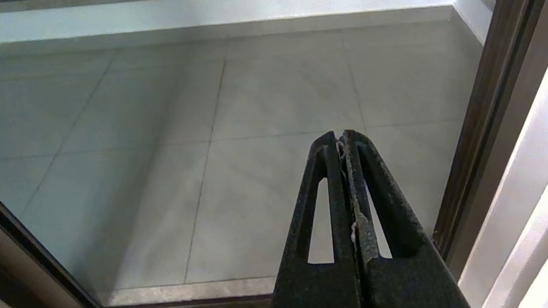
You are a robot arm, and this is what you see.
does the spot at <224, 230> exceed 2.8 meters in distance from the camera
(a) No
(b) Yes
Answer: a
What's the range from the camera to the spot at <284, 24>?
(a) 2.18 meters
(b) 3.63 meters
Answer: a
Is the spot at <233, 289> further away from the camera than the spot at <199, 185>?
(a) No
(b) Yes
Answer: a
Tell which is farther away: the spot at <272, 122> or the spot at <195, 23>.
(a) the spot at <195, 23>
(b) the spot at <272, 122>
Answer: a
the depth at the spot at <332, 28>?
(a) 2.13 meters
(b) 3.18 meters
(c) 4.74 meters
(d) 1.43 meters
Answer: a
